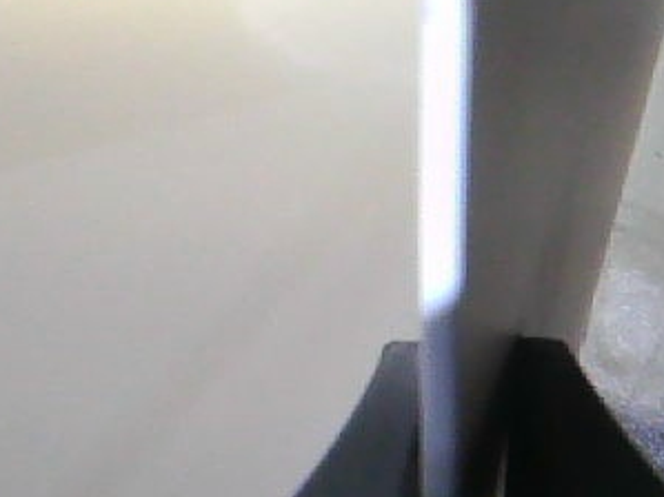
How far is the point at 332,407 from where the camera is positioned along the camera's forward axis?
284 millimetres

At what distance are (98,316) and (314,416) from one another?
0.064 meters

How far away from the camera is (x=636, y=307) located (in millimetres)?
673

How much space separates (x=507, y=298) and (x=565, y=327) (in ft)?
0.341

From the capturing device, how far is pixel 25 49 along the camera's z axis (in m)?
0.390

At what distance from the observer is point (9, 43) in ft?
1.285

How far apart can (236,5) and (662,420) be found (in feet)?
1.381

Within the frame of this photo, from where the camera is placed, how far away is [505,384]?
0.119 m

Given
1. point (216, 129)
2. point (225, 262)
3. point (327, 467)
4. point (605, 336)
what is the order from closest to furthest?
point (327, 467) → point (225, 262) → point (216, 129) → point (605, 336)

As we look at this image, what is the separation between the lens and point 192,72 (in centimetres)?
40.4

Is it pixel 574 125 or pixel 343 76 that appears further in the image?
pixel 343 76

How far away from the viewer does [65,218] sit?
0.324 metres

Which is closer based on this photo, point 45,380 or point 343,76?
point 45,380

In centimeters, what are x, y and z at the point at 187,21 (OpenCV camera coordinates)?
(-5.6, -8.9, 43.4)

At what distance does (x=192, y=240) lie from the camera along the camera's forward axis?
0.311 metres

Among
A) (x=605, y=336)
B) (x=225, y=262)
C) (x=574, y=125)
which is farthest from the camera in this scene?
(x=605, y=336)

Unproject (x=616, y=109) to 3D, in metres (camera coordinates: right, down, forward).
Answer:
(0.077, -0.037, 0.290)

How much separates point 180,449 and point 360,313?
5.7cm

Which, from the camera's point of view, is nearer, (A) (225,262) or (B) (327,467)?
(B) (327,467)

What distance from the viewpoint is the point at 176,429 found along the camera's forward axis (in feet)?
0.824

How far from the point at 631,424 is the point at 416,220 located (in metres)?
0.461

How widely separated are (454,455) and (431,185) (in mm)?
26

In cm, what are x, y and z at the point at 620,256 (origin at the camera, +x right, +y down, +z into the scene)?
(17.6, 0.6, 66.0)
